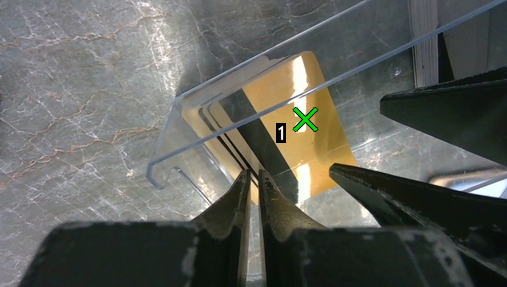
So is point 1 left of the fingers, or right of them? Right.
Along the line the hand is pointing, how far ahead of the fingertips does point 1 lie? Approximately 1.3 centimetres.
